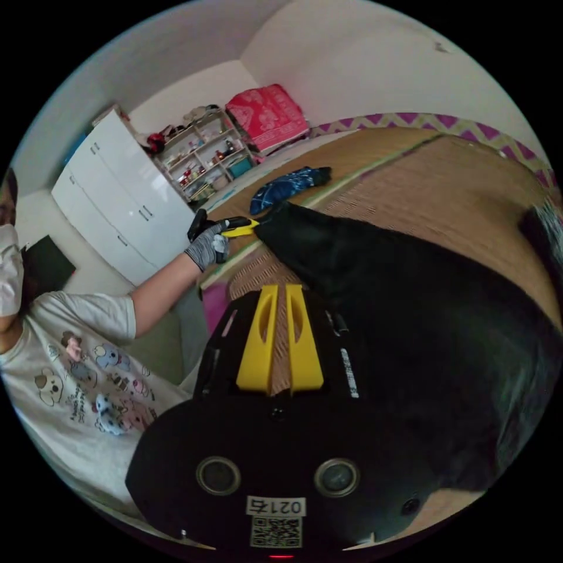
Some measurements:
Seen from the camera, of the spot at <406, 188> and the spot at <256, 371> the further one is the spot at <406, 188>.
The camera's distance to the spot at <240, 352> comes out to 7 cm.
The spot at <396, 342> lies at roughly 20 cm from the camera.
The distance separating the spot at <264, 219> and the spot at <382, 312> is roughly 53 cm.
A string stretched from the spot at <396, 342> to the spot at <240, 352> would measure 23 cm.
